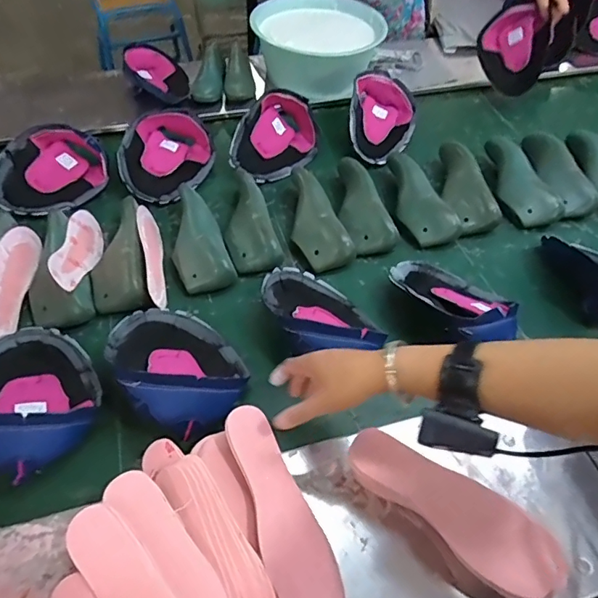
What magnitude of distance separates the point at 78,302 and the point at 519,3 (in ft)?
3.924

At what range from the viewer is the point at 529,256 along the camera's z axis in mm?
859

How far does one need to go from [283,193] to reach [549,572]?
2.416 ft

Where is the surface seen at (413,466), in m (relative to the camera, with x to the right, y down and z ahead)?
(0.124, 0.182, 0.518)

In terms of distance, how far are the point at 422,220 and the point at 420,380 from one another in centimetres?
49.5

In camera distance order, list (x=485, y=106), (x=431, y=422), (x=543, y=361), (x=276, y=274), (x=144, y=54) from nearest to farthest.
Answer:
1. (x=543, y=361)
2. (x=431, y=422)
3. (x=276, y=274)
4. (x=144, y=54)
5. (x=485, y=106)

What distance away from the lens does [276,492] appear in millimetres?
525

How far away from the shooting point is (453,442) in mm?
424

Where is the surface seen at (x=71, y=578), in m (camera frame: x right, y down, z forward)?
(-0.227, 0.279, 0.475)

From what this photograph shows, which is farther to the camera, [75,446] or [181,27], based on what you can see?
[181,27]

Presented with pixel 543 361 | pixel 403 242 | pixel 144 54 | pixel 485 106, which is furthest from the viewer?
pixel 485 106

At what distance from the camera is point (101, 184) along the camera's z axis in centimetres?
93.6

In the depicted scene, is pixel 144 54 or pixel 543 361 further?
pixel 144 54

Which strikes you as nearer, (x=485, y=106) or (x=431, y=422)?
(x=431, y=422)

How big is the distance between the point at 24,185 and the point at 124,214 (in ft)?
0.846

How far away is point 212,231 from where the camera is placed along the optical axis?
2.663ft

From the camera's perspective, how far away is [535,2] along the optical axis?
1121mm

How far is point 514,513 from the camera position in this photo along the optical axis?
1.618 ft

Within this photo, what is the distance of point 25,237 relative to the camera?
80.0cm

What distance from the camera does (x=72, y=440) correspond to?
1.918 feet

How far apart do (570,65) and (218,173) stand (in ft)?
4.328

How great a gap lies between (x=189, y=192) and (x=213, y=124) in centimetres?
34.0

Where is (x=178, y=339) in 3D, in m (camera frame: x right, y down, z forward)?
(-0.179, 0.060, 0.709)
